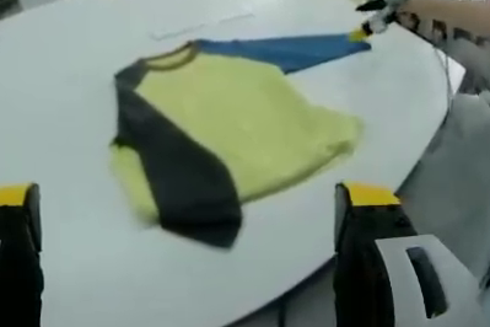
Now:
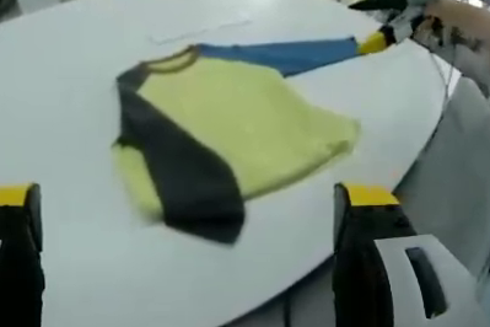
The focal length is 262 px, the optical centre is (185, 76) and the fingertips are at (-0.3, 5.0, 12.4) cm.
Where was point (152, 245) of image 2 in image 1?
[149, 248]
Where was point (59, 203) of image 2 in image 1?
[59, 203]
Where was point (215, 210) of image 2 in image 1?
[212, 213]
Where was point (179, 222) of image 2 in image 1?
[175, 225]
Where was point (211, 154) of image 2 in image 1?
[209, 155]
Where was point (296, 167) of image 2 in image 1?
[296, 169]
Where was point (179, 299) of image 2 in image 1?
[175, 301]
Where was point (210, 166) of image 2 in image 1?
[207, 167]
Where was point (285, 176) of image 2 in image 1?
[284, 178]
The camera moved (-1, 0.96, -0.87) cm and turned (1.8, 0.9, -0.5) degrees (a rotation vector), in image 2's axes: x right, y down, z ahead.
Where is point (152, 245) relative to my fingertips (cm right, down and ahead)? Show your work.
Same point in image 1: (149, 248)
Lens distortion: too large to triangulate
Depth by eye ≈ 25.3 cm
Right of the camera ≈ -3.7 cm
Down from the camera ≈ 19.3 cm
From the fingertips = (right, down, depth) − fingertips = (-3.7, 19.3, 25.3) − (-0.3, 5.0, 12.4) = (-3.4, 14.3, 12.9) cm
Between the fingers? no
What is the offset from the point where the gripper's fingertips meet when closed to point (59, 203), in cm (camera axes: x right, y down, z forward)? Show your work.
Same point in image 1: (59, 203)
Lens distortion: too large to triangulate
Depth by eye ≈ 29.5 cm
Right of the camera ≈ -17.1 cm
Down from the camera ≈ 17.2 cm
From the fingertips = (right, down, depth) − fingertips = (-17.1, 17.2, 29.5) − (-0.3, 5.0, 12.4) = (-16.8, 12.2, 17.1) cm
Between the fingers? no
